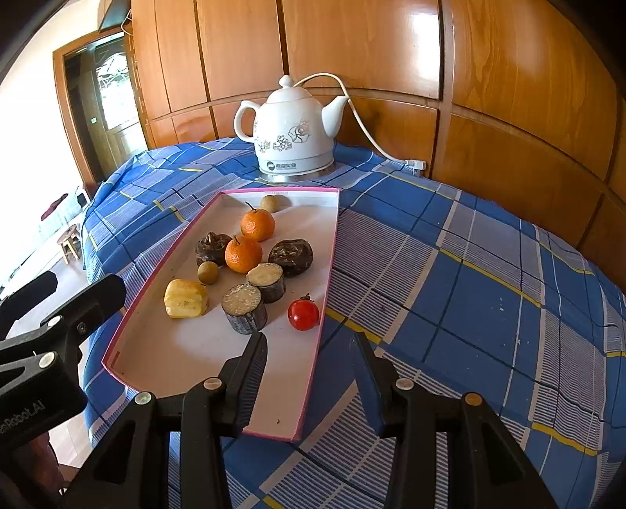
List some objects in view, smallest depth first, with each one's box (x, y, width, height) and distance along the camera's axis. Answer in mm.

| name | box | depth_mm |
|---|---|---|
| dark purple cylindrical slice | [221, 284, 46, 51] | 189 |
| white tray | [103, 188, 236, 253] | 190 |
| red cherry tomato | [288, 294, 32, 37] | 191 |
| yellow food chunk | [164, 279, 45, 39] | 206 |
| dark purple cylindrical slice | [246, 263, 40, 40] | 212 |
| dark brown wrinkled mushroom | [268, 239, 45, 38] | 231 |
| small brown round fruit | [198, 261, 21, 24] | 235 |
| dark brown wrinkled mushroom | [196, 232, 36, 34] | 251 |
| small brown round fruit | [260, 195, 19, 18] | 323 |
| white electric kettle | [234, 75, 115, 105] | 350 |

